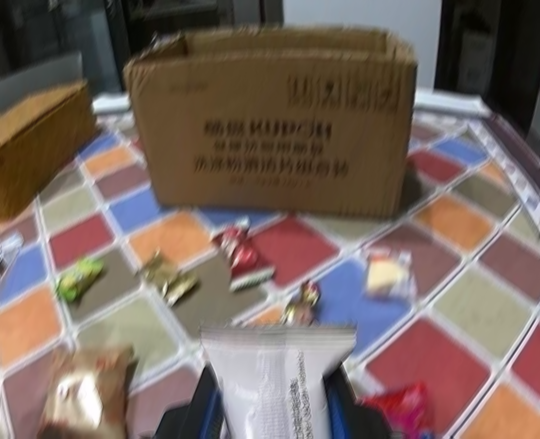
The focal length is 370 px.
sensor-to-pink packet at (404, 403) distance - 6.9 in
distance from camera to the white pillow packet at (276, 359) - 4.0 in
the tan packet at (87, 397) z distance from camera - 6.9 in
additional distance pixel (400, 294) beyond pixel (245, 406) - 6.4 in
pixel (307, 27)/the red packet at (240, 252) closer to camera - The red packet at (240, 252)
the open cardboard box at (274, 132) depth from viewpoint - 11.5 in
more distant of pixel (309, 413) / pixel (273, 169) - Pixel (273, 169)
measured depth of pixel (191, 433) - 2.8 in
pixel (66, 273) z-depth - 11.9 in
